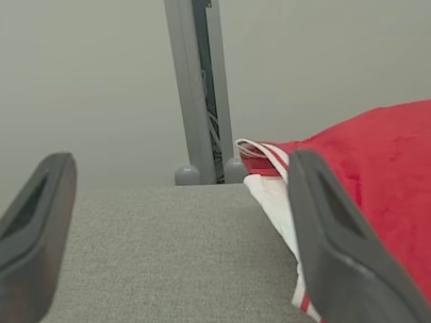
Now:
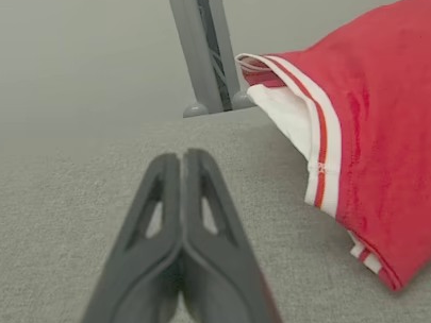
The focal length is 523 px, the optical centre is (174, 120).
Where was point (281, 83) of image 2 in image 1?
[276, 173]
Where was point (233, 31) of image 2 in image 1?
[232, 98]
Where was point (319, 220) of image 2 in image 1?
[302, 318]
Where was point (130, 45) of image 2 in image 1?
[130, 100]
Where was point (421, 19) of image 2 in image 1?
[417, 126]
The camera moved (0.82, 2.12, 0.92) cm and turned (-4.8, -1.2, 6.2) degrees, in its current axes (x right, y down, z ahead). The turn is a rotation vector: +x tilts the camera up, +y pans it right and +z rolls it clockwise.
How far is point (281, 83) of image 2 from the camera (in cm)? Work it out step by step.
Same point in image 1: (276, 173)
Lens distortion: small
With the camera's turn undone = (276, 173) rotated by (4.8, 1.2, -6.2) degrees = (290, 117)
Parallax in y = 117 - 83 = 34 px
Pixels from centre = 117 - 120 = -3 px
Depth = (focal length * move down - pixels from centre * move ahead) / parallax = (523 * 2.12 - (-3) * 0.92) / 34 = (1108.76 - (-2.76)) / 34 = 1111.52 / 34 = 32.7 cm
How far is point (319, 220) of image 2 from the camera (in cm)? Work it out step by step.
Same point in image 1: (302, 318)
Lens distortion: small
With the camera's turn undone = (302, 318) rotated by (4.8, 1.2, -6.2) degrees = (328, 255)
Parallax in y = 255 - 220 = 35 px
Pixels from centre = 255 - 120 = 135 px
Depth = (focal length * move down - pixels from centre * move ahead) / parallax = (523 * 2.12 - 135 * 0.92) / 35 = (1108.76 - 124.2) / 35 = 984.56 / 35 = 28.1 cm
